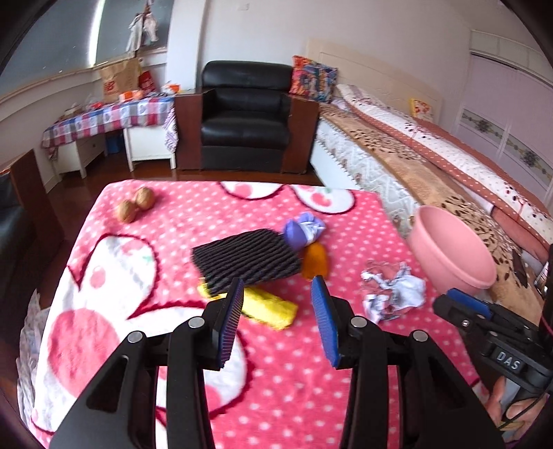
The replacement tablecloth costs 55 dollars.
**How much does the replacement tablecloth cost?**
The replacement tablecloth costs 55 dollars.

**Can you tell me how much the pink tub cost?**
No, I can't tell its price.

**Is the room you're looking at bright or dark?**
Fairly bright.

**farther from camera: the checkered side table at (110,117) or the pink polka-dot blanket at (276,373)?**
That would be the checkered side table.

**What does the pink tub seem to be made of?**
It seems to be made of plastic.

